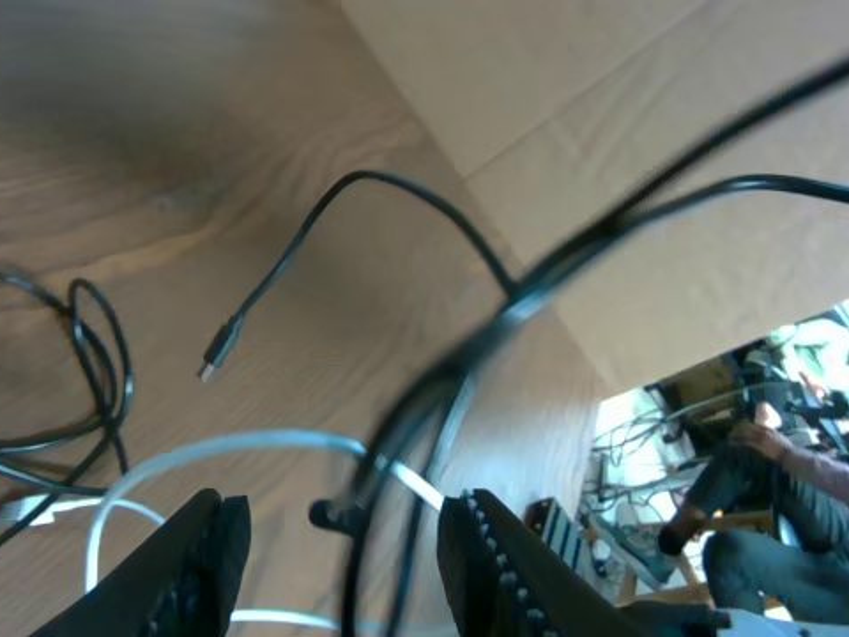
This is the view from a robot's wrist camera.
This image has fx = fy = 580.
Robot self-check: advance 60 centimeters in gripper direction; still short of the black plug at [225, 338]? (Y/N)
N
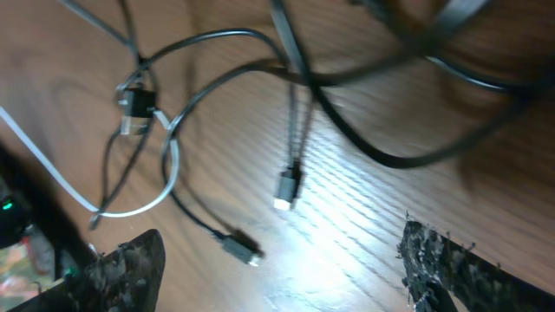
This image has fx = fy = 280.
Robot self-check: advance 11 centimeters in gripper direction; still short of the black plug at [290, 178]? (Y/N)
N
